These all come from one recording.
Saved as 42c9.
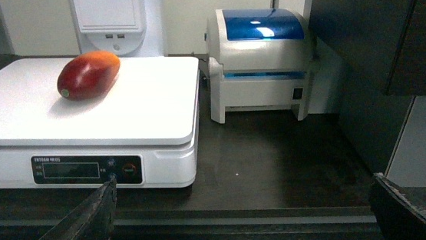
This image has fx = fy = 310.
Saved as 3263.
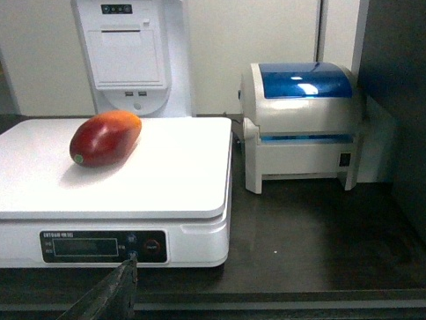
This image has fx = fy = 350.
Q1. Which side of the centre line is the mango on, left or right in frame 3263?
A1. left

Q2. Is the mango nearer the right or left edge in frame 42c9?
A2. left

